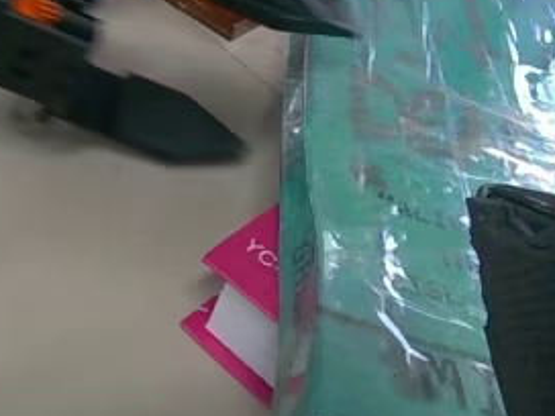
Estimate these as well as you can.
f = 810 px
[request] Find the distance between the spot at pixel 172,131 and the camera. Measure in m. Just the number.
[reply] 0.266
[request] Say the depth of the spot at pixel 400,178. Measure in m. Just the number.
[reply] 0.217
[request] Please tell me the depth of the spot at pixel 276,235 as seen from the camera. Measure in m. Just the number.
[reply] 0.235
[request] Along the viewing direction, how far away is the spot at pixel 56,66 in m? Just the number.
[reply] 0.224
